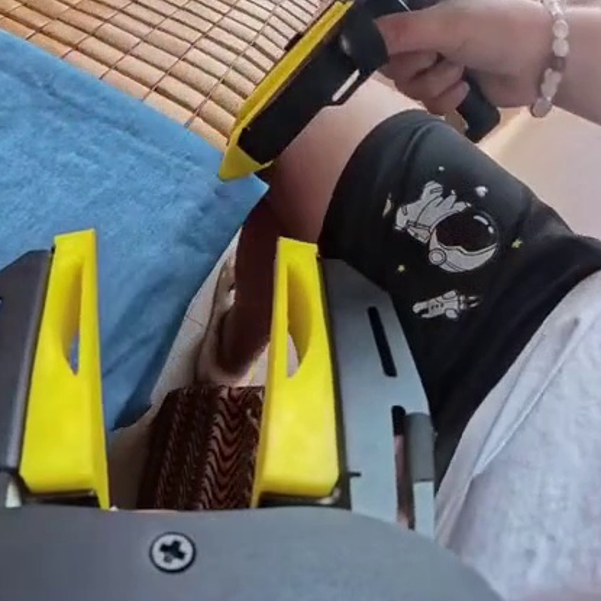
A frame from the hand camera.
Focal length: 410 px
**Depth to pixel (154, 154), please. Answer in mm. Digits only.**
274

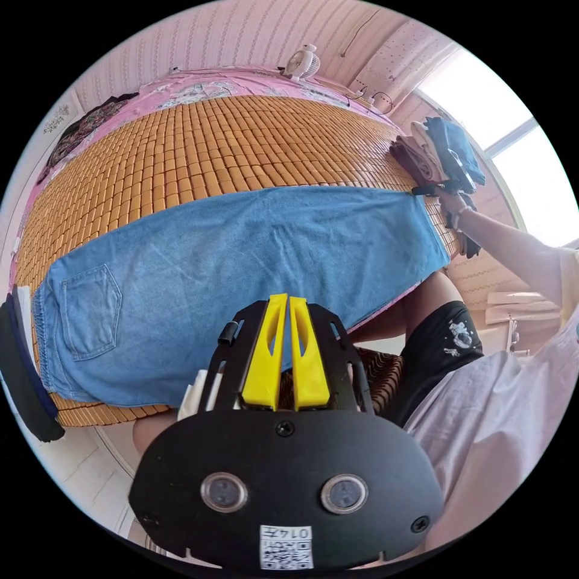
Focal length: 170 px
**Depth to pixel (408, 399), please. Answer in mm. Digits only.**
256

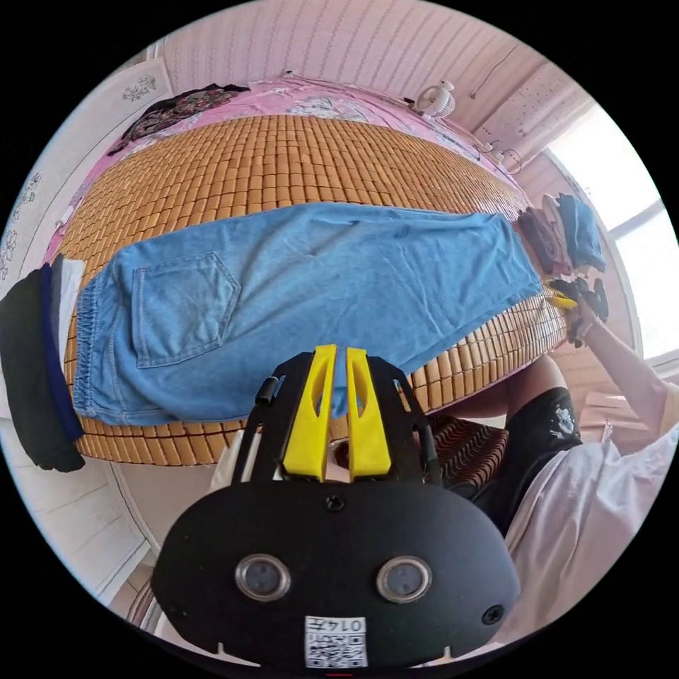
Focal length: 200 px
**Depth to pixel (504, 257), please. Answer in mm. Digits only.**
401

